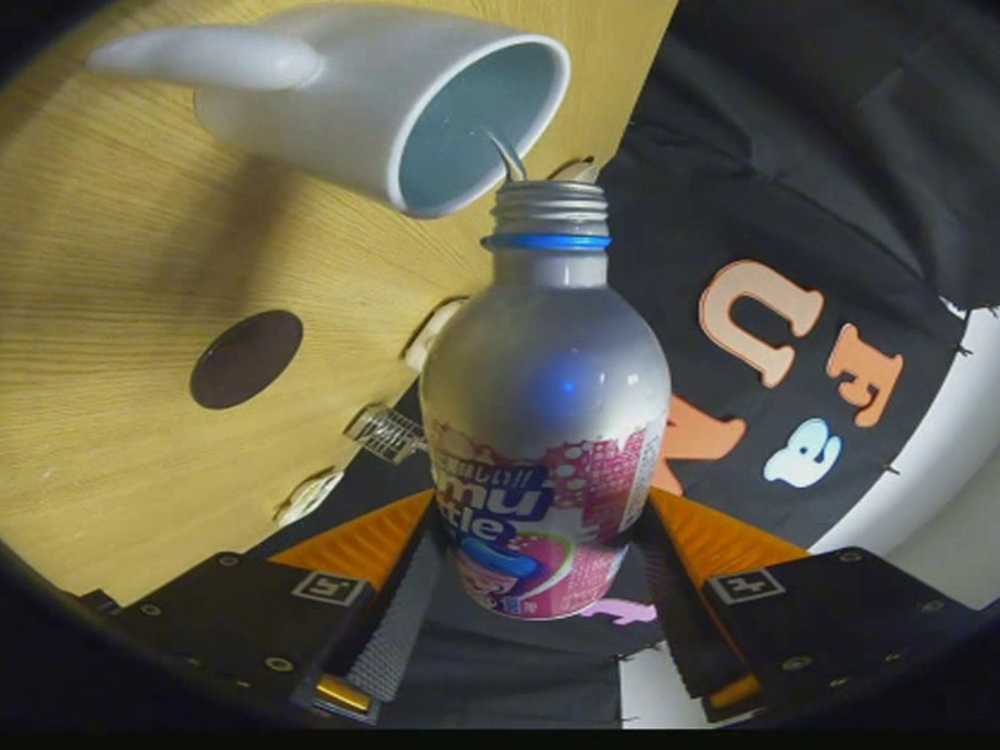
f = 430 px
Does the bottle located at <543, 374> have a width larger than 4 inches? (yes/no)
no
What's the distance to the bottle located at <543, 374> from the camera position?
Close to 3.6 inches.
